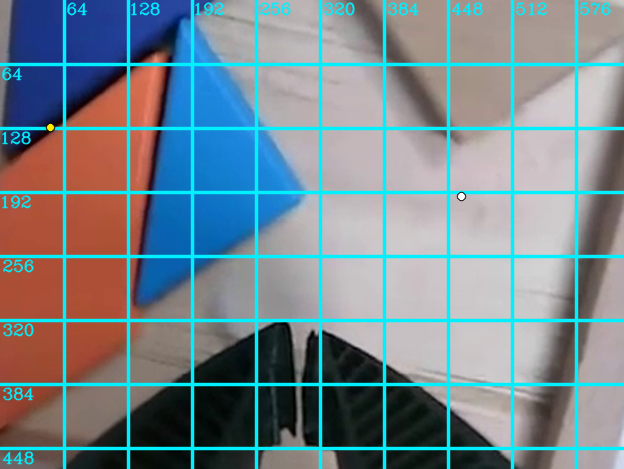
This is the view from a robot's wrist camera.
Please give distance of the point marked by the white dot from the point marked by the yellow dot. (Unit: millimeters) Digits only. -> 72
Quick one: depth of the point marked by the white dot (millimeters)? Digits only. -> 130
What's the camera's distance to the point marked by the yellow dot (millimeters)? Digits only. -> 132
